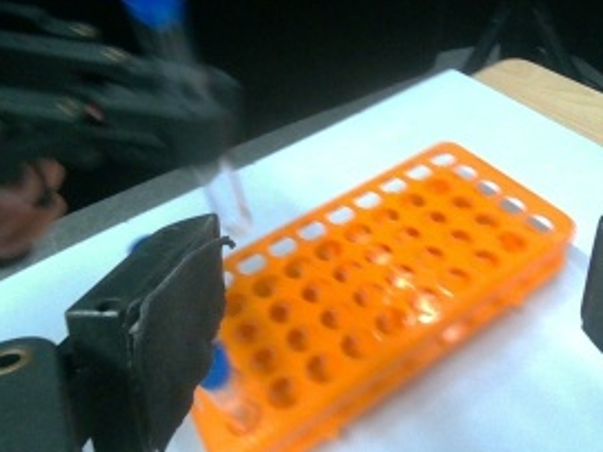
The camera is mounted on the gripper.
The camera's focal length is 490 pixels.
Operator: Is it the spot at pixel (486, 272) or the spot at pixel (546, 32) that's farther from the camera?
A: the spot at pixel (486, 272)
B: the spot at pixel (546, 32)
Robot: B
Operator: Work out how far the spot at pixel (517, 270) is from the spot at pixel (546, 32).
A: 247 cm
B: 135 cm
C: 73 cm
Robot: B
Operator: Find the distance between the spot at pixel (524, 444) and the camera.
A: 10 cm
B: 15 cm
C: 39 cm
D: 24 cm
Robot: D
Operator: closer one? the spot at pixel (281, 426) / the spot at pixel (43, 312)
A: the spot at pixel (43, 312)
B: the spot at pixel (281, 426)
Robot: B
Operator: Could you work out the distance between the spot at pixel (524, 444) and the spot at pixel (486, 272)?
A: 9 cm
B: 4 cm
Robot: A
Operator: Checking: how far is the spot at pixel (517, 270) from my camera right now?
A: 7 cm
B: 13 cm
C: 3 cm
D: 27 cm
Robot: D
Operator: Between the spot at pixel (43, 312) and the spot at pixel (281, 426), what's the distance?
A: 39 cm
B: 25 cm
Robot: B
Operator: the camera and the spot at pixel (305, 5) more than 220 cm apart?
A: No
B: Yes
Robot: A
